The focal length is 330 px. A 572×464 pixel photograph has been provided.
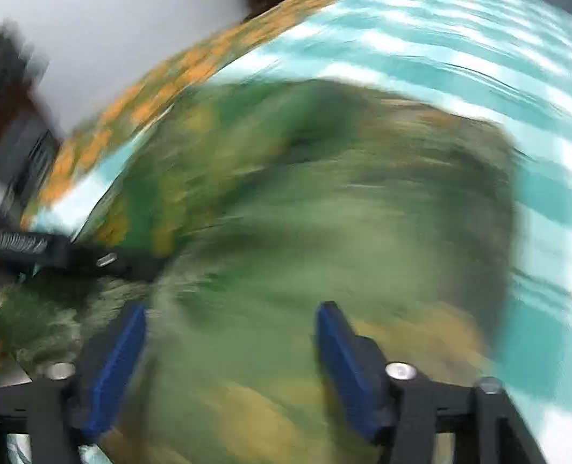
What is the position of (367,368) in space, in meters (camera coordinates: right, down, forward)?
(0.024, 0.039, 0.087)

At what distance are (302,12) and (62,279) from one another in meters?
0.73

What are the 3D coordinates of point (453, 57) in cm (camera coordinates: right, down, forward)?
(29.1, -27.7, 43.7)

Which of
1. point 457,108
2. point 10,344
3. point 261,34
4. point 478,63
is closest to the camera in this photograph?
point 10,344

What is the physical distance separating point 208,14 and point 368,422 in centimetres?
247.6

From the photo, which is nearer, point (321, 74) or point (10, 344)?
point (10, 344)

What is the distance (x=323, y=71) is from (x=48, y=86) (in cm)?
148.7

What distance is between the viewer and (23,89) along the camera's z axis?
0.79 metres

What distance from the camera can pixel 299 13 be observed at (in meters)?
0.62

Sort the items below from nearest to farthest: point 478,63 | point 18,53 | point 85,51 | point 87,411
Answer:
point 87,411 → point 478,63 → point 18,53 → point 85,51

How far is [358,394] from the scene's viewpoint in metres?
0.08

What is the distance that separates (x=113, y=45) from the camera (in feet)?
4.54

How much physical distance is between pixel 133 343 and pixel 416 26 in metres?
0.71

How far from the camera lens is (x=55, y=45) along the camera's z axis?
108.0 cm

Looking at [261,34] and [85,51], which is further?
[85,51]

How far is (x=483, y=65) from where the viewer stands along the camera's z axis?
1.370 feet

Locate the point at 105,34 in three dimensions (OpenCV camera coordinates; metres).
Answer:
(-0.908, -1.051, 1.302)

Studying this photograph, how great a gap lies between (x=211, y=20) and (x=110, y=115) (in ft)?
6.72

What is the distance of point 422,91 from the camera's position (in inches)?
15.01

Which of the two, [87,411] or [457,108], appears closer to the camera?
[87,411]

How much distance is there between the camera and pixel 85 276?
17.1cm

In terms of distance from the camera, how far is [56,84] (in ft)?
3.96

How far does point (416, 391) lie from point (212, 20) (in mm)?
2507
